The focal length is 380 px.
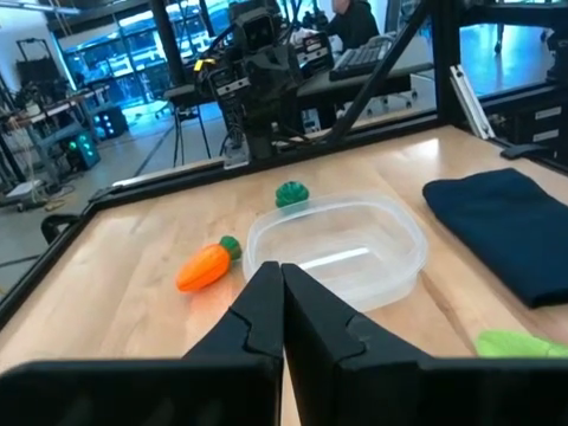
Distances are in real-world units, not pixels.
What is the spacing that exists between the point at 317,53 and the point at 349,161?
19.2 cm

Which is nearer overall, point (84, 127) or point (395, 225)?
point (395, 225)

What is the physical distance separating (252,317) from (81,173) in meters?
4.287

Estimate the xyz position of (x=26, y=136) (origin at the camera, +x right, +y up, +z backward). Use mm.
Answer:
(-2482, 739, -3469)

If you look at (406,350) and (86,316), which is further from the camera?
(86,316)

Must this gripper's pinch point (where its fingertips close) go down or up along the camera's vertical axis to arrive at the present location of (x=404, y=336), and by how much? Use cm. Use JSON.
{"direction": "down", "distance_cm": 8.2}

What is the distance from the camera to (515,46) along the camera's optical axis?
346.9 cm

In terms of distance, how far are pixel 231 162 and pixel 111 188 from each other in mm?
273

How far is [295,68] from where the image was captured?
0.554 meters

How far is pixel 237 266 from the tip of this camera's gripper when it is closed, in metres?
0.368

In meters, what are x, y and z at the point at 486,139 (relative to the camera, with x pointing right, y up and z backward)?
(0.328, 0.120, -0.651)

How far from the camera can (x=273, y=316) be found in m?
0.074

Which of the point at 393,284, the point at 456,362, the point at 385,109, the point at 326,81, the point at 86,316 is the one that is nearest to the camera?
the point at 456,362

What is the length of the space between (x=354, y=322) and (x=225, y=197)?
629 millimetres

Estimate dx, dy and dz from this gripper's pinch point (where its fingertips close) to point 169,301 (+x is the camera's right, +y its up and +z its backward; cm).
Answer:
(-13.3, -8.3, -32.5)

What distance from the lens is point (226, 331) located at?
67mm

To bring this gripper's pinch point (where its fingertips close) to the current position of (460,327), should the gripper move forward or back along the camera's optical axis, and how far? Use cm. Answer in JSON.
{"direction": "forward", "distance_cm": 21.0}

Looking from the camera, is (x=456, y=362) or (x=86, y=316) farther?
(x=86, y=316)

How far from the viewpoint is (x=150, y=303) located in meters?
0.438

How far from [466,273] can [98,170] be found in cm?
393.4

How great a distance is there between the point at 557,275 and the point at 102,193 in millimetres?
773

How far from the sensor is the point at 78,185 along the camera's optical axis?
3408 millimetres

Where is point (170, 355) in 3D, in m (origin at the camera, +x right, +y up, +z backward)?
(-0.108, -0.136, -0.356)

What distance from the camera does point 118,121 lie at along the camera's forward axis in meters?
4.398

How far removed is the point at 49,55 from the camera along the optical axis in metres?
3.937

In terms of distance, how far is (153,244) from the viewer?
0.576 meters

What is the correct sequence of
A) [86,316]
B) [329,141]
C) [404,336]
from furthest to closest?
[329,141], [86,316], [404,336]
